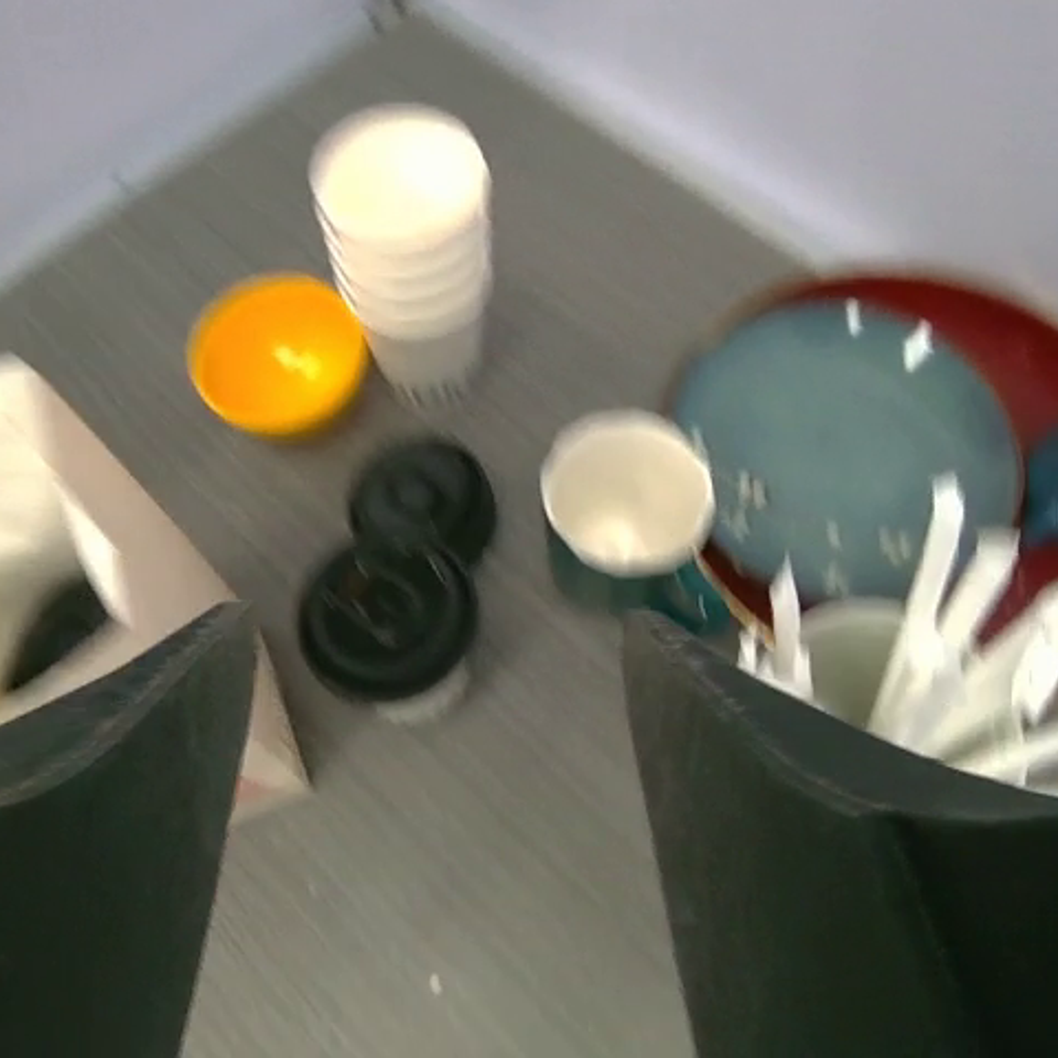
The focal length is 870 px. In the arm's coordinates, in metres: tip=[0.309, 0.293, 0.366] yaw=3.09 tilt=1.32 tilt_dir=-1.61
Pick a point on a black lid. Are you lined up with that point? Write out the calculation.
Black lid: at (386, 611)
Going straight down, the gripper lands at: (487, 842)
Gap right in the picture ≈ -0.043 m
Gap up in the picture ≈ 0.091 m
Picture right, in the arm's axes = (cos(yaw), sin(yaw)) = (cos(3.09), sin(3.09)) = (-0.999, 0.052)
Picture up, in the arm's axes = (-sin(yaw), cos(yaw)) = (-0.052, -0.999)
Move = gap right * picture right + gap up * picture up = -0.043 * (-0.999, 0.052) + 0.091 * (-0.052, -0.999) = (0.038, -0.093) m
New position = tip + move = (0.309, 0.293) + (0.038, -0.093) = (0.347, 0.200) m
Length of the move = sqrt(0.038^2 + (-0.093)^2) = 0.100 m
Lined up (within 0.02 m)? 0.100 >= 0.02, so no
